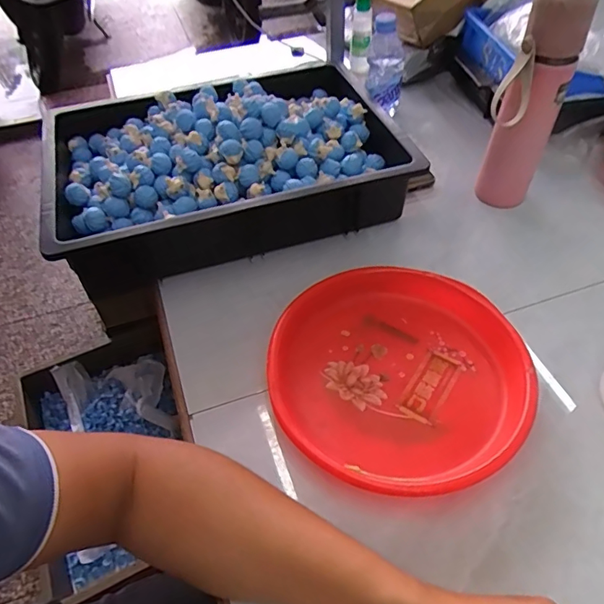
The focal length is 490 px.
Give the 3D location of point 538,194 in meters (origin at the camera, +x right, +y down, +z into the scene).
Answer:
(0.334, -0.153, 0.688)

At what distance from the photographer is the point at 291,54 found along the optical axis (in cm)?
100.1

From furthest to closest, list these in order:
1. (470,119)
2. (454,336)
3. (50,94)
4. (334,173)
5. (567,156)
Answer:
(50,94) > (470,119) > (567,156) > (334,173) > (454,336)

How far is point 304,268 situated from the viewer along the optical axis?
0.591 meters

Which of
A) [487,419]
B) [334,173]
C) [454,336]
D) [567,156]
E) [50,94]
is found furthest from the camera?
[50,94]

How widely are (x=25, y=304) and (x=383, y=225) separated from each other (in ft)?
4.240

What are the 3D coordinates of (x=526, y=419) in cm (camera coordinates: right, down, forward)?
(20.0, 10.5, 43.4)

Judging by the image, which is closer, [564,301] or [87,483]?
[87,483]

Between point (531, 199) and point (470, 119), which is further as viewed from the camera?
point (470, 119)

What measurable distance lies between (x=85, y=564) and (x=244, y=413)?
2.640 feet

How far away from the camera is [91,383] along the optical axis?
1273 mm

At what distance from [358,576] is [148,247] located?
384mm

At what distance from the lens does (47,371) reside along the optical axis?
1228mm

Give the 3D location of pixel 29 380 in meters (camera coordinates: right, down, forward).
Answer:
(-0.684, 0.198, 1.220)

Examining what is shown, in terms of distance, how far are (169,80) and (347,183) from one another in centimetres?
74.5

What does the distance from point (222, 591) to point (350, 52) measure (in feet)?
2.908

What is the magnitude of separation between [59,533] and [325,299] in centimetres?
32.7

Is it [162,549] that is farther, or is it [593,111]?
[593,111]

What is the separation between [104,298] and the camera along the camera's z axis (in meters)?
1.135

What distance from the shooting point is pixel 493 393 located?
47.7cm

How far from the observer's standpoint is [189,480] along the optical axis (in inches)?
14.49

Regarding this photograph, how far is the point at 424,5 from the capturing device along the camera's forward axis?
804 mm

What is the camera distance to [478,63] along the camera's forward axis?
79.3 centimetres
